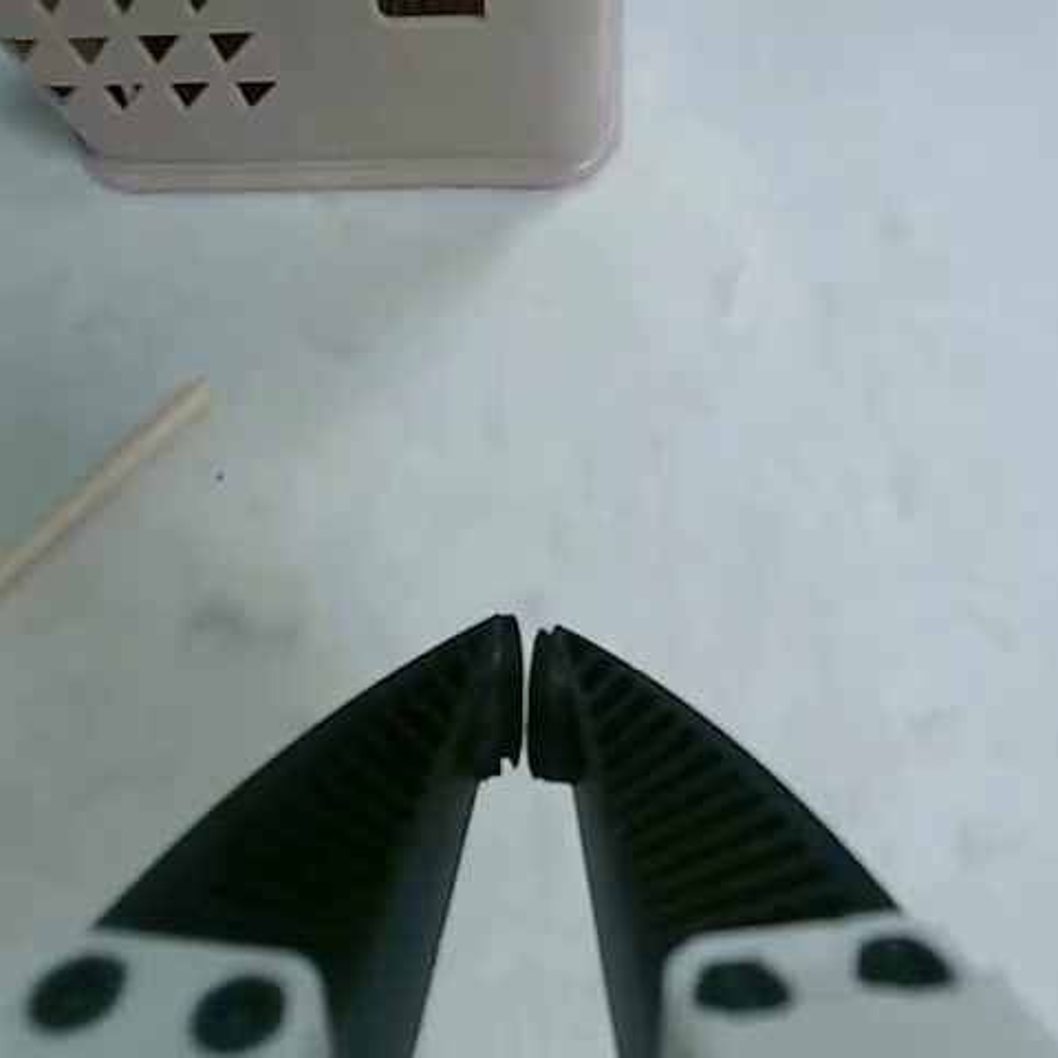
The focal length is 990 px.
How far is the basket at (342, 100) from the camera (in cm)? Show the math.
Actual size: about 13.6 cm
Edges: (45, 95), (620, 95)
Size in pixels = 620 - 45 = 575 px
Depth = focal length * actual size / size in pixels = 990 * 13.6 / 575 = 23.4 cm
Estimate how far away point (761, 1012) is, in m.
0.073
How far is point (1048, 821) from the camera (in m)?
0.211
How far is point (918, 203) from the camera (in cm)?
25.2
